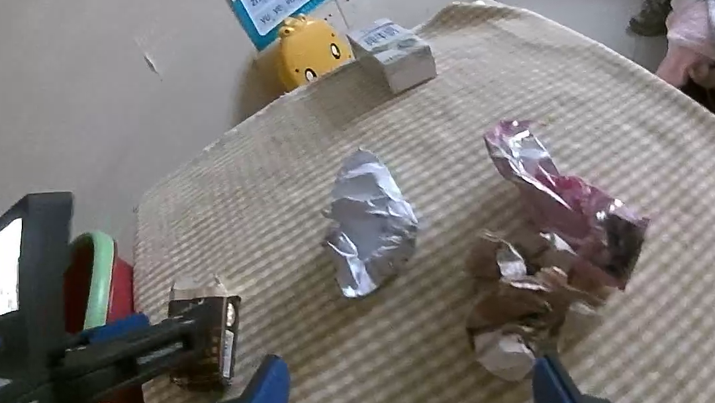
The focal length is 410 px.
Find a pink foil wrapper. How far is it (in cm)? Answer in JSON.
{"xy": [561, 197], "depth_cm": 23.6}
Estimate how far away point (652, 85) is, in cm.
30.4
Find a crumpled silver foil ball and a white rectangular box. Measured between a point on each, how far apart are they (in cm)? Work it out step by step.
Crumpled silver foil ball: pixel (372, 230), depth ≈ 24.1 cm
White rectangular box: pixel (395, 51), depth ≈ 36.2 cm
Offset in the image plane ≈ 18.3 cm
Depth offset = 36.2 − 24.1 = 12.1 cm
Distance = √(offset in the image plane² + depth offset²) = √(18.3² + 12.1²) = 21.9 cm
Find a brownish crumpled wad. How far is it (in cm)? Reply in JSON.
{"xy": [514, 309], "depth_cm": 18.6}
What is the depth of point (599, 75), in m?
0.329
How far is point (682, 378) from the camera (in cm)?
18.2
